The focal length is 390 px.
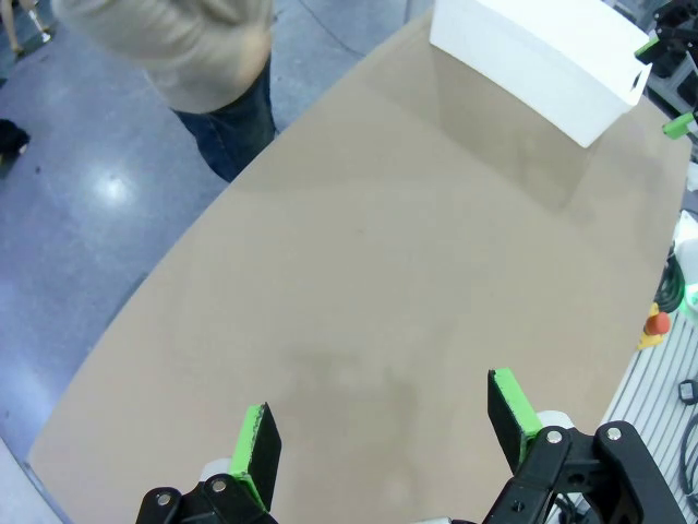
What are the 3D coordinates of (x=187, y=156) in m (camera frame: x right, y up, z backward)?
(-0.691, 0.515, -1.456)

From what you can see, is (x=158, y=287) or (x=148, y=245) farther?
(x=148, y=245)

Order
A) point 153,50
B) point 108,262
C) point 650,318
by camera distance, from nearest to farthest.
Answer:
1. point 153,50
2. point 650,318
3. point 108,262

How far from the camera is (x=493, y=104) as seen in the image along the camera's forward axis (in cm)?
57.6

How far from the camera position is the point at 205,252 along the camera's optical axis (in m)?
0.480

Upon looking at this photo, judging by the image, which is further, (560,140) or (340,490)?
(560,140)

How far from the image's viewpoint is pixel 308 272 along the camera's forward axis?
18.96 inches

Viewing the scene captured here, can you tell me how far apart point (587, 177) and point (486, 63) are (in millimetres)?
251

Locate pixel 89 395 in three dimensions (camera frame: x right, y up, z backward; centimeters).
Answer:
(-35.1, -14.9, -42.2)

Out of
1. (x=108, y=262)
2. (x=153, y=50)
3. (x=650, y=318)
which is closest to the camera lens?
(x=153, y=50)

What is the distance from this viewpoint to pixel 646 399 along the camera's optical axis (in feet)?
1.917

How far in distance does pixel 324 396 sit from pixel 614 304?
433mm

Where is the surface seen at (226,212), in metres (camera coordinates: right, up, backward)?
(-0.172, 0.093, -0.496)

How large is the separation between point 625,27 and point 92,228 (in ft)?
5.992

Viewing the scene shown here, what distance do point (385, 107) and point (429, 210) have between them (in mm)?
181

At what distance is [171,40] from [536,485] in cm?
56.6

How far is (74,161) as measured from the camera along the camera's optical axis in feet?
4.713

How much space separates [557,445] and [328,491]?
40.2 centimetres

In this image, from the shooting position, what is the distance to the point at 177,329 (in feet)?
1.486

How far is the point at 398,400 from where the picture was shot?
447 mm

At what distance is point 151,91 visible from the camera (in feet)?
5.050

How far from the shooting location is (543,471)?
0.234 feet

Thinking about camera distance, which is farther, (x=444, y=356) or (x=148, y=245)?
(x=148, y=245)
